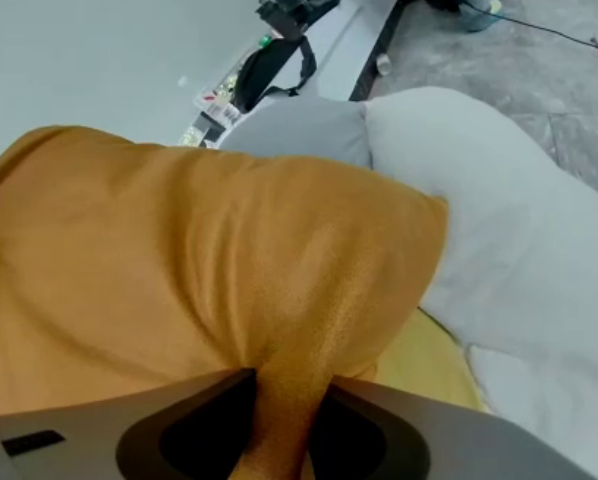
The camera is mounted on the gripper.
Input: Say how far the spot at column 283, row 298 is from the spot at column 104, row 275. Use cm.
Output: roughly 11 centimeters
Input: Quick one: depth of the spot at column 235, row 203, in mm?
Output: roughly 114 millimeters
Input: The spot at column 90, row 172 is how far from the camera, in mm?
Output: roughly 115 millimeters
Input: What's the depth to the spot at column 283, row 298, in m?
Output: roughly 0.10 meters
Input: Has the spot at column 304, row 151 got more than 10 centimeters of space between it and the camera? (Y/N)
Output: Y
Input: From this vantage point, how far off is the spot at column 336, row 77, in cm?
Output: roughly 79 centimeters
